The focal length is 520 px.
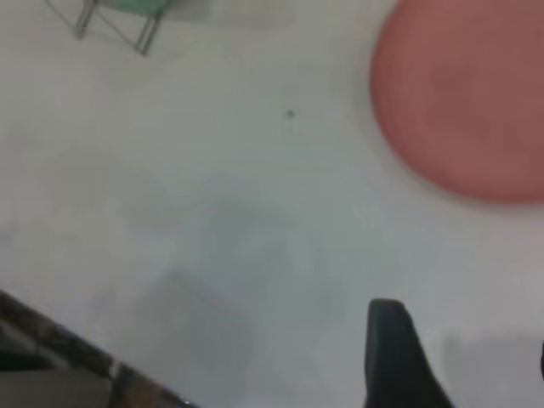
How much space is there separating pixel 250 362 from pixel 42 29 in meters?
0.415

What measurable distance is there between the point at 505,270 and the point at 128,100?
0.356 meters

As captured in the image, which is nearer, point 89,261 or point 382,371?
point 382,371

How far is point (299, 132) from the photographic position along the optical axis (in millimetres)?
429

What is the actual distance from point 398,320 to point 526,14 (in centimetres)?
36.4

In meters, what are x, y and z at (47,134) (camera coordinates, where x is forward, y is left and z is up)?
(0.517, 0.218, 0.073)

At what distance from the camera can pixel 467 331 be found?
13.77 inches

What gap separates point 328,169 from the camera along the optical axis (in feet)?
1.353

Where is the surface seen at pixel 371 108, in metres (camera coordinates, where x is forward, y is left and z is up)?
(0.414, -0.083, 0.080)

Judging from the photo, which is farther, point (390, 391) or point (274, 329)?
point (274, 329)

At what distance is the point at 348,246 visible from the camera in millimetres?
392

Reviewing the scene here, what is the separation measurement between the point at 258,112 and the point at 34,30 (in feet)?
0.946

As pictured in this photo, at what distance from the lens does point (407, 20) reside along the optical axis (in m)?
0.415

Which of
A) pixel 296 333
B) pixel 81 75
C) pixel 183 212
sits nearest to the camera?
pixel 296 333

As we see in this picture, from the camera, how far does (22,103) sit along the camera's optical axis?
0.538m

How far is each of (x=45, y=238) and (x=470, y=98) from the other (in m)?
0.387

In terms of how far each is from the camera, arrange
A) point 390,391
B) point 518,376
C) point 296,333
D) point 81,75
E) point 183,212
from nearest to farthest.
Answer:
point 390,391 < point 518,376 < point 296,333 < point 183,212 < point 81,75

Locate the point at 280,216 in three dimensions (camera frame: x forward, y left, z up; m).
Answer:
(0.415, -0.010, -0.006)

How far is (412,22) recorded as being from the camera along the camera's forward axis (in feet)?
1.357

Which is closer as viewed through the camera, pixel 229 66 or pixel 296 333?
pixel 296 333

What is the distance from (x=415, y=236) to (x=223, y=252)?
0.496ft

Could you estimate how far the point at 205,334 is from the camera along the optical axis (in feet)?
1.349

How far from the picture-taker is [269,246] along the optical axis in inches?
16.21
